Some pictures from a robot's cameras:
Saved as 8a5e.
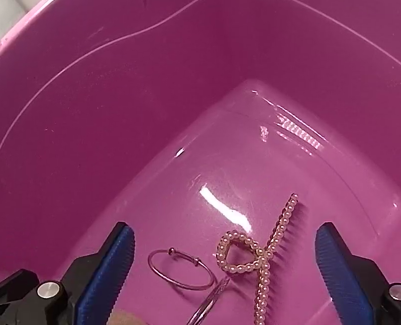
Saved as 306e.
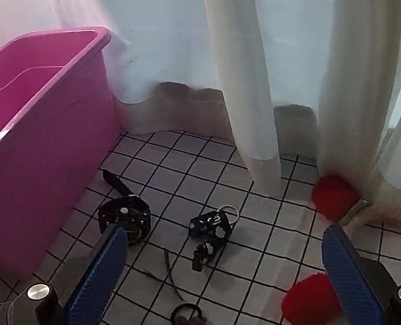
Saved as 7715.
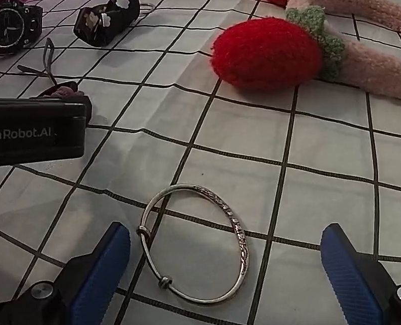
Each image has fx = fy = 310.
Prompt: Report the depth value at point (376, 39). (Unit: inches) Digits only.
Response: 8.8

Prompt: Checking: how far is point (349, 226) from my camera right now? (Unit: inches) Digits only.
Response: 4.8

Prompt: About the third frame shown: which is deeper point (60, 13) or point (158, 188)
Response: point (60, 13)

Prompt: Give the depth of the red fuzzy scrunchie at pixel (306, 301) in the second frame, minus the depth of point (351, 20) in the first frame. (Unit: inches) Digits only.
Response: 5.0

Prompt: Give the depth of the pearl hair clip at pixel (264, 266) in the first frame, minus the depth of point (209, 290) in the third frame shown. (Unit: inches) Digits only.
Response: 4.1

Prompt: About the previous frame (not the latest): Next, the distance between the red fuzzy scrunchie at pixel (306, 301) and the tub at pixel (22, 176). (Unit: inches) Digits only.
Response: 13.2

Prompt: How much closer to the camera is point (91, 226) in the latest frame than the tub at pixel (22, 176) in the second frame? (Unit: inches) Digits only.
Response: 7.3

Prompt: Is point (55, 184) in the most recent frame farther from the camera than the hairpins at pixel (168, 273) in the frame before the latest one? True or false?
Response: false

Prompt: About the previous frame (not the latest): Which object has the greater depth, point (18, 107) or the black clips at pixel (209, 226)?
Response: point (18, 107)

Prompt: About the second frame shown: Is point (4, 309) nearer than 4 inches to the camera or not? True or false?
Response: true

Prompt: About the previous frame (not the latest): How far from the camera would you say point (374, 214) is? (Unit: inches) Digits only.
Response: 13.2

